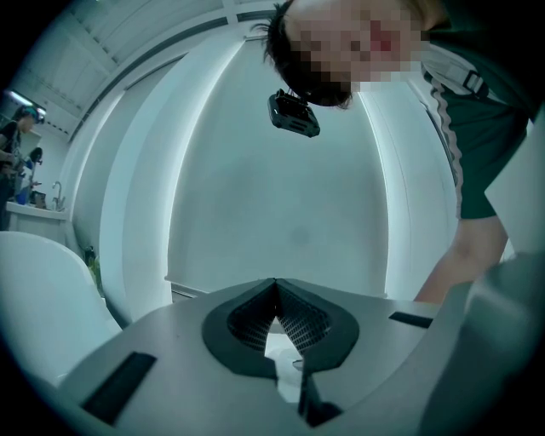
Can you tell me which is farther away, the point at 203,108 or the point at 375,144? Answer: the point at 203,108
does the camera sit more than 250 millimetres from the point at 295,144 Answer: yes
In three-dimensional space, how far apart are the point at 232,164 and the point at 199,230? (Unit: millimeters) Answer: about 240 millimetres
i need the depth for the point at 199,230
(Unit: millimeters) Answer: about 382 millimetres
